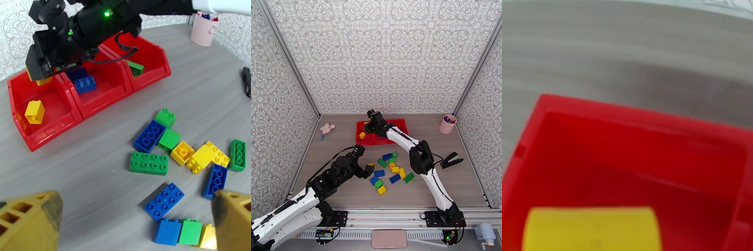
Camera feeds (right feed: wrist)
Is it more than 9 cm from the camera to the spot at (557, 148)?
yes
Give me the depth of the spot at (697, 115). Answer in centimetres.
22.6 cm
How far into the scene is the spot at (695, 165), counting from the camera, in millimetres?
159 mm
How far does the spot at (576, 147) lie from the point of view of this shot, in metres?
0.191 m
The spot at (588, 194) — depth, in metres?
0.215 m
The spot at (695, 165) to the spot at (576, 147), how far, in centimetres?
7.3 cm
